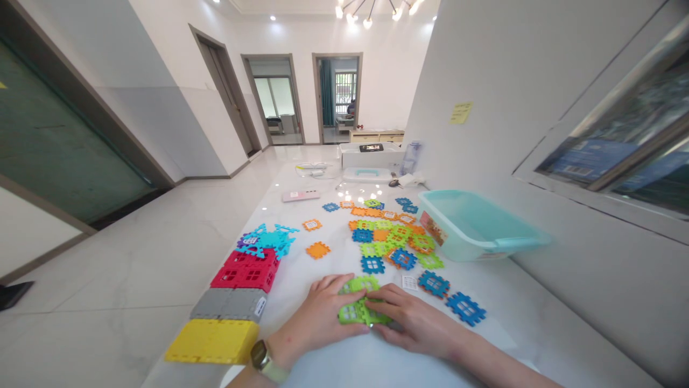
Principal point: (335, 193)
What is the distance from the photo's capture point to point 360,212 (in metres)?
0.587

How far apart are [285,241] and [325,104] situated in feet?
24.818

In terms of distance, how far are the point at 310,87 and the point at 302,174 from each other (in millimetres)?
3502

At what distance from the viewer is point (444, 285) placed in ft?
1.121

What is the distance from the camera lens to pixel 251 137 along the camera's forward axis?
3.642m

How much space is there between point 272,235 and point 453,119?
736 millimetres

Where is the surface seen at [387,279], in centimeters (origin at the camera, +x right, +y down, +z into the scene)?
(11.4, 24.8, 36.3)

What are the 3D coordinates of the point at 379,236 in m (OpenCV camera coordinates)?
(0.124, 0.162, 0.470)

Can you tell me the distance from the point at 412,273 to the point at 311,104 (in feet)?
13.527

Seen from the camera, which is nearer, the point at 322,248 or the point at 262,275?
the point at 262,275

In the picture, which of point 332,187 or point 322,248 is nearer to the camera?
point 322,248

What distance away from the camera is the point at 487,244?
32.3 centimetres

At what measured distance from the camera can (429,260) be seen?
0.401 metres

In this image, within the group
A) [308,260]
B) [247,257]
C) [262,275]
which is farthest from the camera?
[308,260]

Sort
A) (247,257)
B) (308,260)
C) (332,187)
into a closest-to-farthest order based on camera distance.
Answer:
(247,257)
(308,260)
(332,187)

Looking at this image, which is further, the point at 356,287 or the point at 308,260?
the point at 308,260

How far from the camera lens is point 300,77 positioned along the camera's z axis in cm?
315.6

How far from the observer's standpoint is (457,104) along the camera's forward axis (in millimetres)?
546

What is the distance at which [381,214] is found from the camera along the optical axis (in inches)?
22.61

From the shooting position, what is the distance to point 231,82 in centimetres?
262.8

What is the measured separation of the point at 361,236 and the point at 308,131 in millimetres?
3977

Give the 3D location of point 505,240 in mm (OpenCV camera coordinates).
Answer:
(326, 120, 318)

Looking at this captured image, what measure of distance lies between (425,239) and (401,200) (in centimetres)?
23.2
